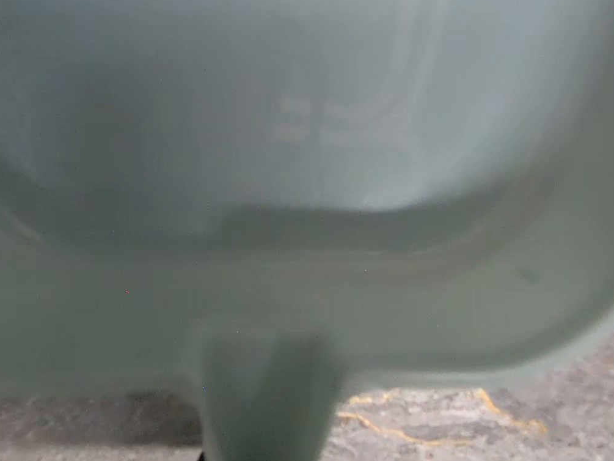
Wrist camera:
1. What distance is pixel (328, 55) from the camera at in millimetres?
Approximately 76 millimetres.
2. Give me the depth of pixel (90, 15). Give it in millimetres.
Approximately 68 millimetres.
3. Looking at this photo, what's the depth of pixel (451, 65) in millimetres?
Approximately 80 millimetres.
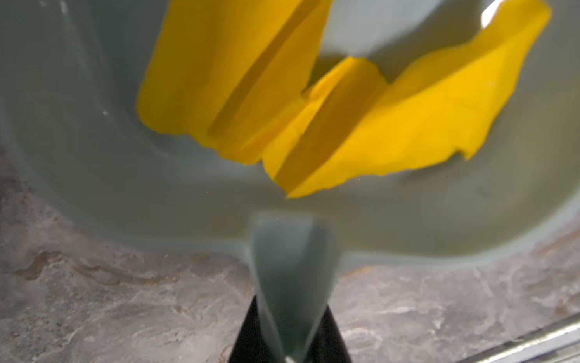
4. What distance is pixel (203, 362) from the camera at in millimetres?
Approximately 144 millimetres.
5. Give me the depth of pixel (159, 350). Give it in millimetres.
Approximately 141 millimetres.
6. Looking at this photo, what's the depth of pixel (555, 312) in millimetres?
Approximately 103 millimetres.
